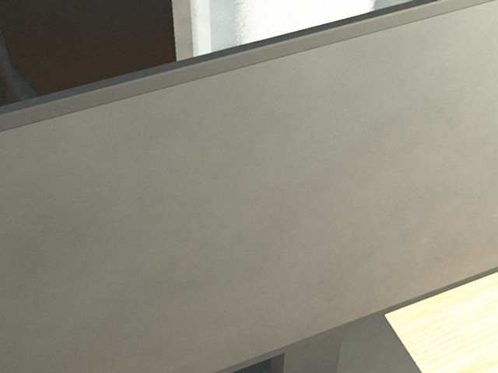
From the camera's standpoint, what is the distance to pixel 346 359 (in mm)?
775

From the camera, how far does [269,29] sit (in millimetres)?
959

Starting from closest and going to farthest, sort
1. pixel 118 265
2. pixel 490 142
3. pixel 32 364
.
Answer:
1. pixel 118 265
2. pixel 32 364
3. pixel 490 142

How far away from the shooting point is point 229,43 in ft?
3.20

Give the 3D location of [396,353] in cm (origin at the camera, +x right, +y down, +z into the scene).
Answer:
(14.1, 16.0, 78.0)

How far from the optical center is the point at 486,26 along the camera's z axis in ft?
1.59

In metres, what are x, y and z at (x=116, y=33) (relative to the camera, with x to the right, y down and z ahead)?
(-0.172, -0.199, 1.056)

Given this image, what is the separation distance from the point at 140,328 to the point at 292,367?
194 millimetres

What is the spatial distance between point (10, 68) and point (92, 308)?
0.29 metres

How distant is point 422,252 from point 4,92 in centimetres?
38.3

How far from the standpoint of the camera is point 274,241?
546mm

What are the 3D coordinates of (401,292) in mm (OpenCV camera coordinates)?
(124, 87, 666)

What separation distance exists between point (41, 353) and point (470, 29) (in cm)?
33.5

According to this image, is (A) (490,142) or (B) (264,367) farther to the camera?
(B) (264,367)

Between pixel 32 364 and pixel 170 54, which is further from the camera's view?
pixel 170 54

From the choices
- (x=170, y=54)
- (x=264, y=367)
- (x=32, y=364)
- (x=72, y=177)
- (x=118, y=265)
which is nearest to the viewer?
(x=72, y=177)

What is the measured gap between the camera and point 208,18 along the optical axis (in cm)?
92.3

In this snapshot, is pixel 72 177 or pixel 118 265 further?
pixel 118 265

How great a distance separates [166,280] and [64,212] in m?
0.10

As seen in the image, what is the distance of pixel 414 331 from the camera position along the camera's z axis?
0.81 meters

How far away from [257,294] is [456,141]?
0.17 metres

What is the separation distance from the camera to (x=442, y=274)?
0.67 metres

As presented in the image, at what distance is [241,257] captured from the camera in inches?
21.39
